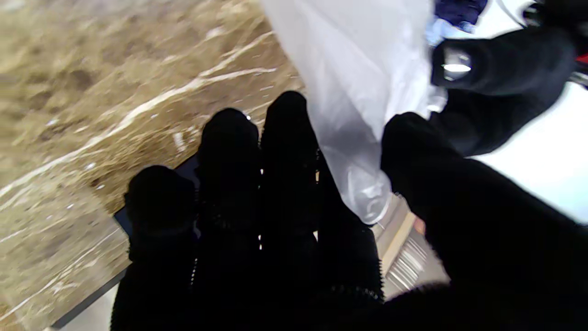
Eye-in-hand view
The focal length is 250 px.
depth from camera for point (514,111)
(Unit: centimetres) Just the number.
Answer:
14.3
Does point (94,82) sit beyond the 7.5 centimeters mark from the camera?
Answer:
yes
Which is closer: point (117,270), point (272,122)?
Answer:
point (272,122)
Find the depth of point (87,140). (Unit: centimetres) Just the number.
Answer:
15.0
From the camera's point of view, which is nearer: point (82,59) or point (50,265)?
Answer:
point (82,59)
